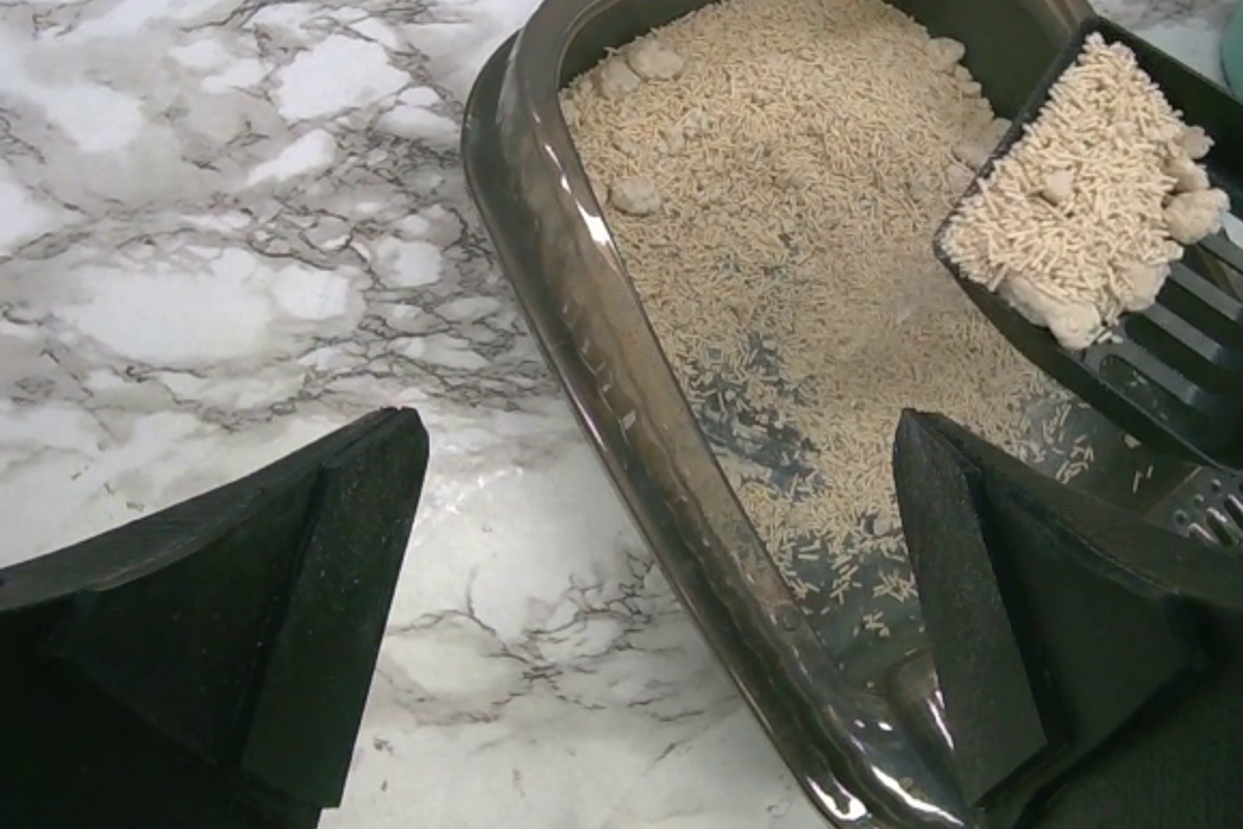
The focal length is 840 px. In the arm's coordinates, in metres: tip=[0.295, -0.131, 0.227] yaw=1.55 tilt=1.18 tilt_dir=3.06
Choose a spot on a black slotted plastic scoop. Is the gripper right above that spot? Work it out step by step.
Black slotted plastic scoop: pixel (1203, 303)
Spot straight below the gripper: (605, 521)
Gap right in the image ≈ 0.164 m
Gap up in the image ≈ 0.051 m
Image right, in the arm's axes = (cos(yaw), sin(yaw)) = (cos(1.55), sin(1.55)) = (0.021, 1.000)
Image up, in the arm's axes = (-sin(yaw), cos(yaw)) = (-1.000, 0.021)
Move = gap right · image right + gap up · image up = 0.164 · (0.021, 1.000) + 0.051 · (-1.000, 0.021) = (-0.048, 0.165) m
New position = tip + move = (0.295, -0.131) + (-0.048, 0.165) = (0.247, 0.034) m
Distance to move = √((-0.048)² + 0.165²) = 0.172 m
Lined up (within 0.02 m)? 0.172 ≥ 0.02, so no
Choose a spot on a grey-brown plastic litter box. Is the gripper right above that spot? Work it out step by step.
Grey-brown plastic litter box: pixel (533, 239)
Spot straight below the gripper: (605, 521)
Gap right in the image ≈ -0.031 m
Gap up in the image ≈ 0.088 m
Image right, in the arm's axes = (cos(yaw), sin(yaw)) = (cos(1.55), sin(1.55)) = (0.021, 1.000)
Image up, in the arm's axes = (-sin(yaw), cos(yaw)) = (-1.000, 0.021)
Move = gap right · image right + gap up · image up = -0.031 · (0.021, 1.000) + 0.088 · (-1.000, 0.021) = (-0.089, -0.029) m
New position = tip + move = (0.295, -0.131) + (-0.089, -0.029) = (0.206, -0.160) m
Distance to move = √((-0.089)² + (-0.029)²) = 0.094 m
Lined up (within 0.02 m)? 0.094 ≥ 0.02, so no
